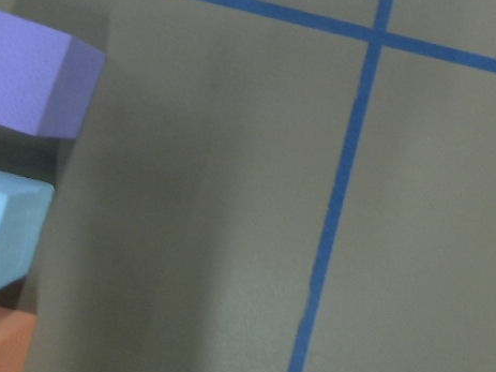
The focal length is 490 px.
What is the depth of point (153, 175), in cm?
34.0
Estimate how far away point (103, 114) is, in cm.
33.9
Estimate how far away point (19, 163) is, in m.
0.334
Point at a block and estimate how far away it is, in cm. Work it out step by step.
Position in the image: (26, 76)
Edges: (3, 125), (38, 24)
Size in pixels = √((38 - 3)² + (125 - 24)²) = 107 px
Actual size ≈ 6.0 cm
Depth = focal length × actual size / size in pixels = 490 × 6.0 / 107 = 27.5 cm
